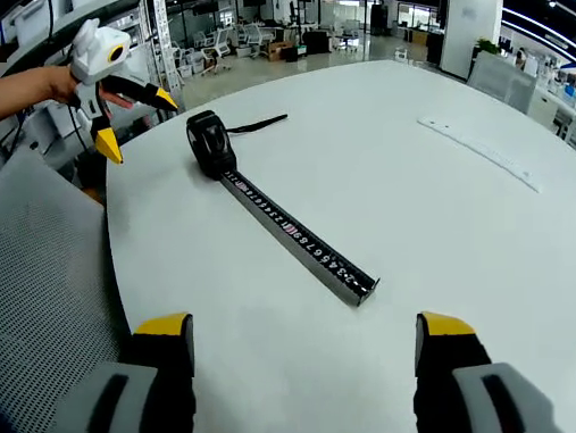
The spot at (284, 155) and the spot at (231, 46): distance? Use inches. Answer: 214.1
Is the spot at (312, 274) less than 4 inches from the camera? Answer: no
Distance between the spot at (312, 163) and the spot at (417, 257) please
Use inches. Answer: 7.8
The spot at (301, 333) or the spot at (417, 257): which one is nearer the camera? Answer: spot at (301, 333)
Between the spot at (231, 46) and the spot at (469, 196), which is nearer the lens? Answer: spot at (469, 196)
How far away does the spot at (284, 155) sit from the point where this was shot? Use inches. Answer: 14.4
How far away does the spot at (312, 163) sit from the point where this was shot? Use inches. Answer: 13.6
